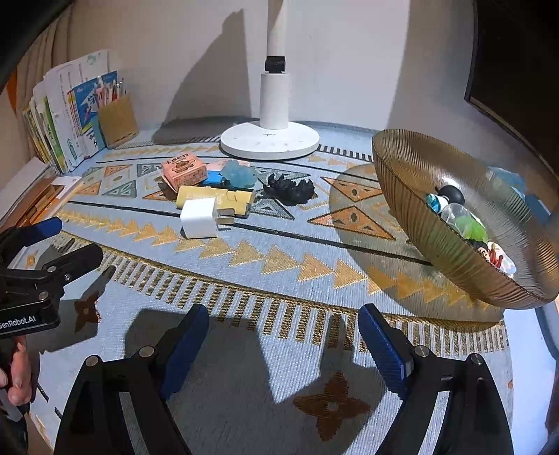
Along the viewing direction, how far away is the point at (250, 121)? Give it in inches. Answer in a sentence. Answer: The picture puts the point at (250, 121) at a depth of 15.2 inches.
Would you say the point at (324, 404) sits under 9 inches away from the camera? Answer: yes
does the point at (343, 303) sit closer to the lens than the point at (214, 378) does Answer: no
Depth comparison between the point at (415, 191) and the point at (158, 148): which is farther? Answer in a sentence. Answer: As for the point at (415, 191) and the point at (158, 148), the farther away is the point at (158, 148).
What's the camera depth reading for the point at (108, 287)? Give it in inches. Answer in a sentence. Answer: Judging by eye, the point at (108, 287) is 5.5 inches from the camera.
